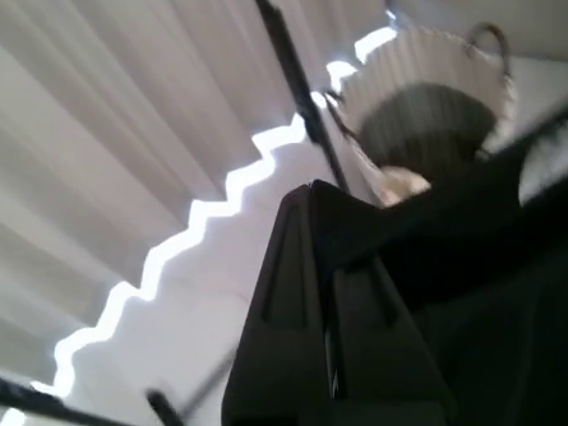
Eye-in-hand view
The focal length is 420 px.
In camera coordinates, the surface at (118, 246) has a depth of 125 centimeters.
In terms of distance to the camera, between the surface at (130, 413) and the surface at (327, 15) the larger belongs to the surface at (327, 15).
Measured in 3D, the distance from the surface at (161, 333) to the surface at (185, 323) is 8 centimeters.
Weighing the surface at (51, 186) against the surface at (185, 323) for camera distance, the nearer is the surface at (51, 186).
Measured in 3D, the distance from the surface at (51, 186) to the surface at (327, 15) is 107 centimeters.
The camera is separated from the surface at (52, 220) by 108 centimeters.
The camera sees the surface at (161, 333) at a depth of 127 centimeters.
